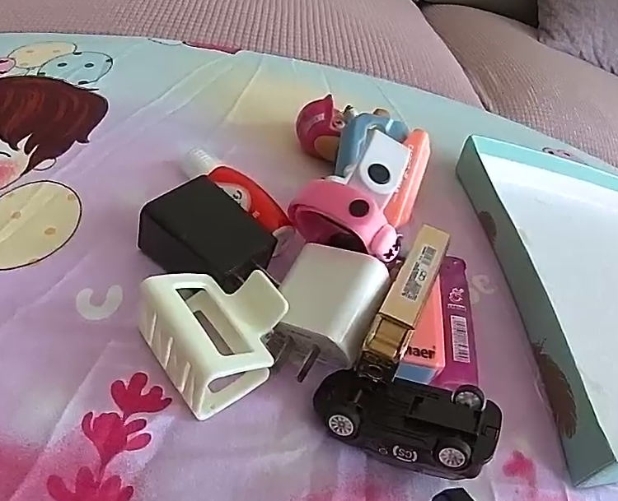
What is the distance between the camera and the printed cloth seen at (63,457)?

around 154 millimeters

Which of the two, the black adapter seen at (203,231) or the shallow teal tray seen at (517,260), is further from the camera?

the shallow teal tray

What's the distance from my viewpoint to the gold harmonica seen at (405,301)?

around 201 millimeters

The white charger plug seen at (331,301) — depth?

around 200 millimeters

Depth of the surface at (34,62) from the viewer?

around 349 millimeters

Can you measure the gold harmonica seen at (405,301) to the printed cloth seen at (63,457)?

around 145 millimeters

